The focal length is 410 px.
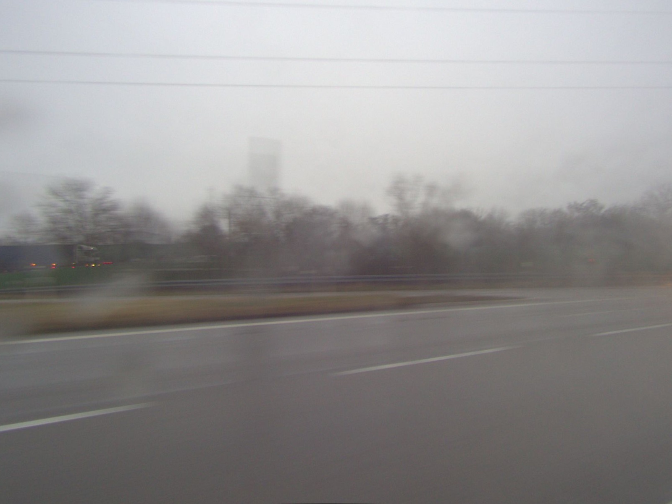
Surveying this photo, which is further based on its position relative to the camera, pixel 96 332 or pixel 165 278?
pixel 165 278

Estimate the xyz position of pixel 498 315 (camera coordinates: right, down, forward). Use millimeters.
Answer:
(4000, 1501, 10233)

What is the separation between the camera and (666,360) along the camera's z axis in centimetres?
606

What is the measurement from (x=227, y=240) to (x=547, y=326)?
20905 millimetres

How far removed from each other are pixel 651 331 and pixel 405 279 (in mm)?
14005

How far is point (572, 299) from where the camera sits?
47.6ft

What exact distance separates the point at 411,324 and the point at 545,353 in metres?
2.97

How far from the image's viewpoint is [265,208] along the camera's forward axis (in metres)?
13.5

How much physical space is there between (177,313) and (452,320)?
6224 millimetres

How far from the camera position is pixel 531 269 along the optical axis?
23.3 metres

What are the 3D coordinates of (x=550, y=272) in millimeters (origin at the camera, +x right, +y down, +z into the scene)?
(12083, 1091, 23385)

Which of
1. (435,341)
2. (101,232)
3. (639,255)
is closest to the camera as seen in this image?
(435,341)

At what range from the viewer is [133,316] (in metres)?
8.53

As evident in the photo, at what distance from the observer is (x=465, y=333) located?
7.80 metres

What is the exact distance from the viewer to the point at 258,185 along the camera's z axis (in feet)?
44.7

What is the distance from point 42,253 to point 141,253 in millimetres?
44674

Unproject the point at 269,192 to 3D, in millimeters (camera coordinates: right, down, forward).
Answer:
(-1838, -1586, 11391)

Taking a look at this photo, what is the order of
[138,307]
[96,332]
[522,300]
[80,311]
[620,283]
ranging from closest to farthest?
[96,332], [80,311], [138,307], [522,300], [620,283]

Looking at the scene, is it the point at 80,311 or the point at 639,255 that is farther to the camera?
the point at 639,255

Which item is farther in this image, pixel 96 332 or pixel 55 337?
pixel 96 332

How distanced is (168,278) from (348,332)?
70.2ft

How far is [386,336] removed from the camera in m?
7.74

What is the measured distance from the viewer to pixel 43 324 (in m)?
7.85
